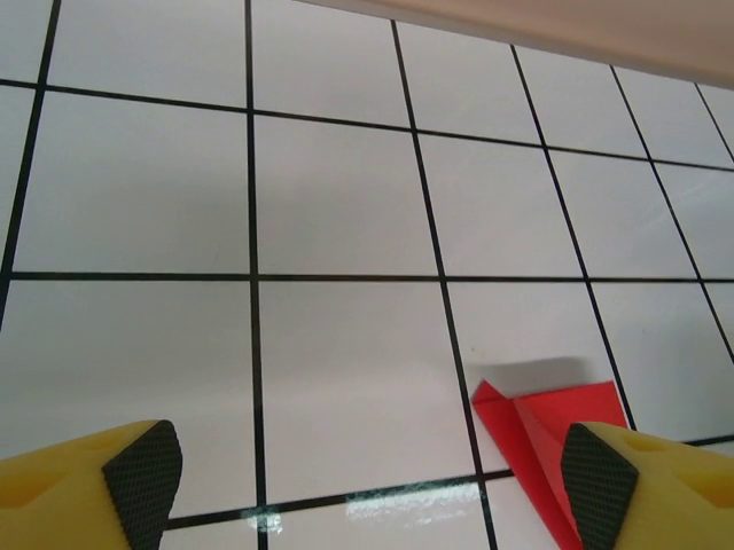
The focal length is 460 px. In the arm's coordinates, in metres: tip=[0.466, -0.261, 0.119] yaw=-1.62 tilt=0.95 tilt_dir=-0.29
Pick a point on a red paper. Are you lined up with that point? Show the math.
Red paper: at (529, 426)
Spot straight below the gripper: (285, 468)
Gap right in the image: about 0.114 m
Gap up in the image: about 0.020 m
Image right, in the arm's axes = (cos(yaw), sin(yaw)) = (cos(-1.62), sin(-1.62)) = (-0.049, -0.999)
Image up, in the arm's axes = (-sin(yaw), cos(yaw)) = (0.999, -0.049)
Move = gap right * image right + gap up * image up = 0.114 * (-0.049, -0.999) + 0.020 * (0.999, -0.049) = (0.014, -0.115) m
New position = tip + move = (0.466, -0.261) + (0.014, -0.115) = (0.480, -0.376) m
Length of the move = sqrt(0.014^2 + (-0.115)^2) = 0.116 m
Lined up (within 0.02 m)? 0.116 >= 0.02, so no
